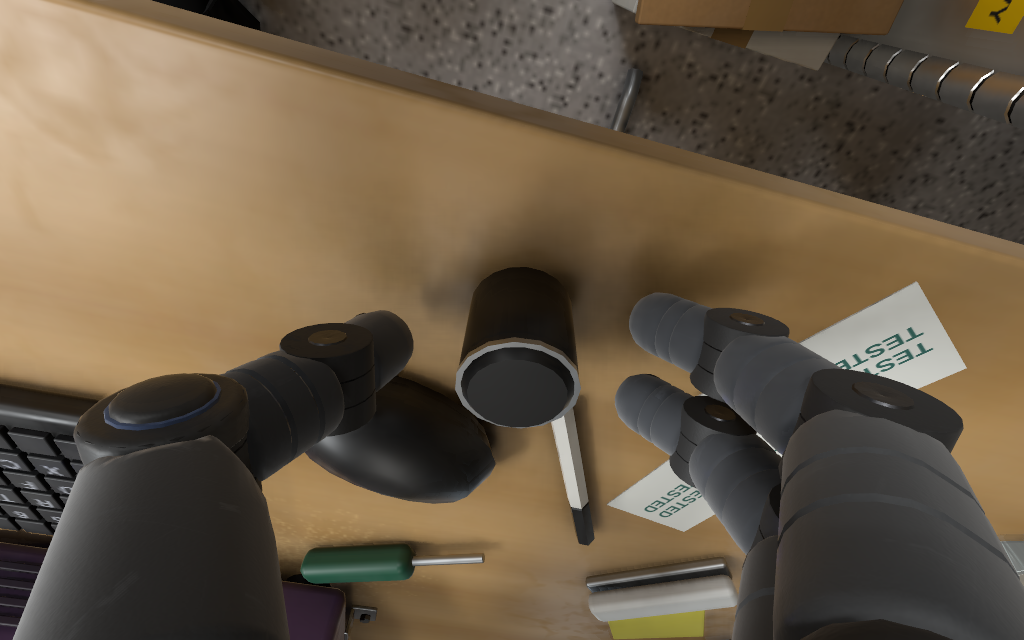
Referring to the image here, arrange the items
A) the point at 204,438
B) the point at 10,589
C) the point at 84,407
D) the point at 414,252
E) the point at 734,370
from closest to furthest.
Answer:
the point at 204,438
the point at 734,370
the point at 414,252
the point at 84,407
the point at 10,589

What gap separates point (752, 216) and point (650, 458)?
0.139 meters

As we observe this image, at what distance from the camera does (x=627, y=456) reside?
9.19 inches

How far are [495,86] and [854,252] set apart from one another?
0.757 metres

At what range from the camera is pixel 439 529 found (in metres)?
0.293

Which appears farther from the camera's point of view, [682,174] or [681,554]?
[681,554]

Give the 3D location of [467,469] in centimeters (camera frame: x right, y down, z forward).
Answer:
(-2.0, 6.8, 20.2)

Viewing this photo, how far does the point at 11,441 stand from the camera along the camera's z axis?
0.216 metres

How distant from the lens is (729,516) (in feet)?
0.359

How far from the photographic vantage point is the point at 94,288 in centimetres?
17.7

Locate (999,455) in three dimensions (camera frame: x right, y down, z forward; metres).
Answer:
(0.243, 0.068, 0.220)

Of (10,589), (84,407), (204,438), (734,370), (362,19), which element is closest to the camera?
(204,438)

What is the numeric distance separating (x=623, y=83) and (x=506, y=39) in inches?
8.44

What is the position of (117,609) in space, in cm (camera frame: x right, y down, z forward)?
(-4.3, 3.2, 4.9)

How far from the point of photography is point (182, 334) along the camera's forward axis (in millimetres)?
191

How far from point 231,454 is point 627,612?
319 mm

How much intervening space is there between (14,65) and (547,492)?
0.273 metres

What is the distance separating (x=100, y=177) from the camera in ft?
0.484

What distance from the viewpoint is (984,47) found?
0.448 metres

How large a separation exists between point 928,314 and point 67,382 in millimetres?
378

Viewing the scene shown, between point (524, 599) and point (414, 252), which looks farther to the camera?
point (524, 599)

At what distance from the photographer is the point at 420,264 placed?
164 mm
